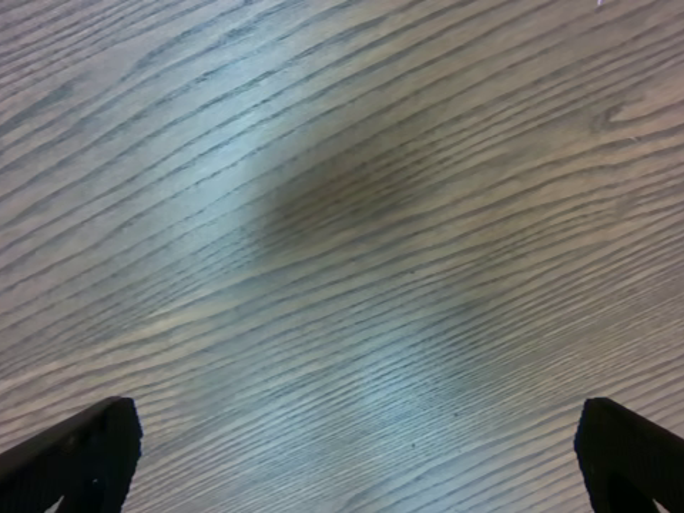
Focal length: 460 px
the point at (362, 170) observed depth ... 23.7 cm
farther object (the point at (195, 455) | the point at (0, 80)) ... the point at (195, 455)
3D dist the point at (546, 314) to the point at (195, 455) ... 22.6 cm
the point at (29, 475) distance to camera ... 6.6 cm
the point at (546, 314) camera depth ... 27.0 cm
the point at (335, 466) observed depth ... 28.9 cm
